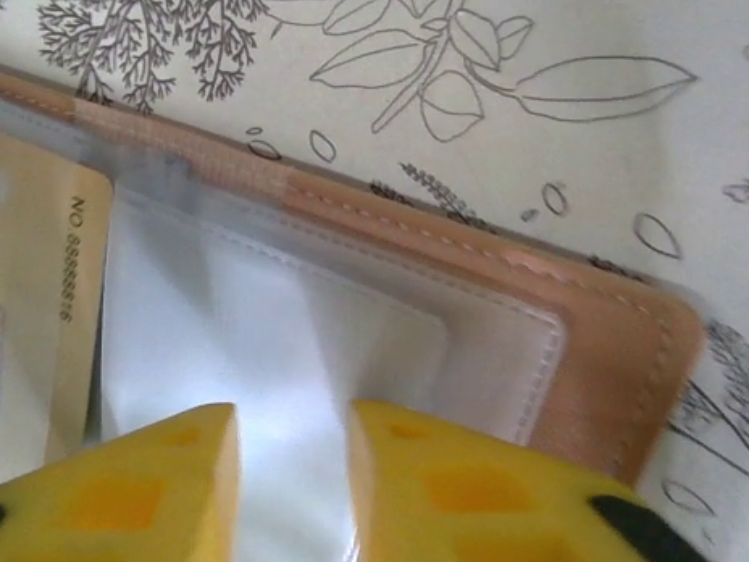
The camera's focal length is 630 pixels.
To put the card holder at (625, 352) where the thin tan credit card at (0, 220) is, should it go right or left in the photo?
left

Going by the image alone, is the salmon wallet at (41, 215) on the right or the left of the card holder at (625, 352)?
left

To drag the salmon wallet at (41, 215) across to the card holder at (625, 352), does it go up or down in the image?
down

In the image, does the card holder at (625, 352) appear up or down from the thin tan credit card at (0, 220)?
down

